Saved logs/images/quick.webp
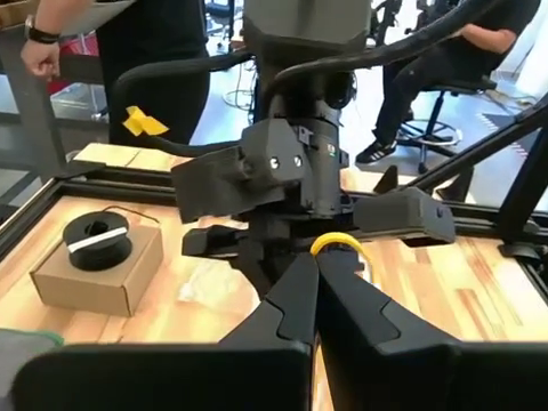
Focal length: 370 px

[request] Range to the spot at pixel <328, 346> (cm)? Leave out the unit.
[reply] 8.5
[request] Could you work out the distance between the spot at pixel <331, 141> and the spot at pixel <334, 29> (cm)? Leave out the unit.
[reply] 7.5
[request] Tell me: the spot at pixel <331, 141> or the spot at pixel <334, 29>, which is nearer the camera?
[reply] spot at pixel <334, 29>
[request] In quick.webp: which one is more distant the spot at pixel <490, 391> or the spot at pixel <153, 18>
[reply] spot at pixel <153, 18>
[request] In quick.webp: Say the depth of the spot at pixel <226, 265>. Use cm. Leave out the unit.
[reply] 50.1
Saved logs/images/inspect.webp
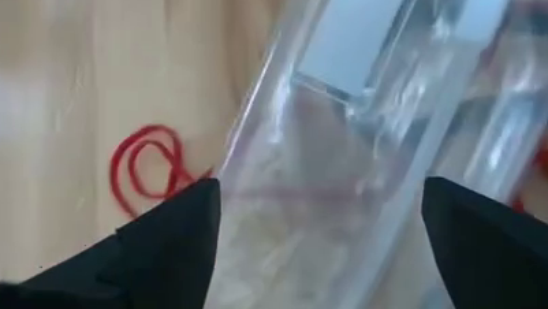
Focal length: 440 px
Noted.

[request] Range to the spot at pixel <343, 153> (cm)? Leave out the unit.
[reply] 14.9
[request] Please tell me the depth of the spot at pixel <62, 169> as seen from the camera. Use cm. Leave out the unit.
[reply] 20.8
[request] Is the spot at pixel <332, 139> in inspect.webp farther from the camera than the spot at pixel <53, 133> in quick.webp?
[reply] No.
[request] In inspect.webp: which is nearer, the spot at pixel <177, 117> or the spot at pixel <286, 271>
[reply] spot at pixel <286, 271>
